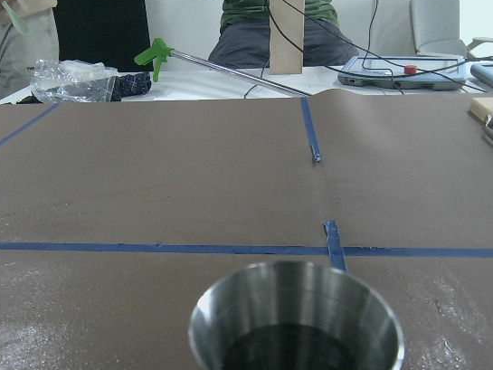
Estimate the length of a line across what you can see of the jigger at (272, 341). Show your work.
Physical span ≈ 5.0 cm
Endpoints: (189, 341), (402, 341)
Span in the image = 402 - 189 = 213 px
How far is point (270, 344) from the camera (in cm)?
12.6
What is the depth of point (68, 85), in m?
0.928
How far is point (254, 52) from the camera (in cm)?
144.9
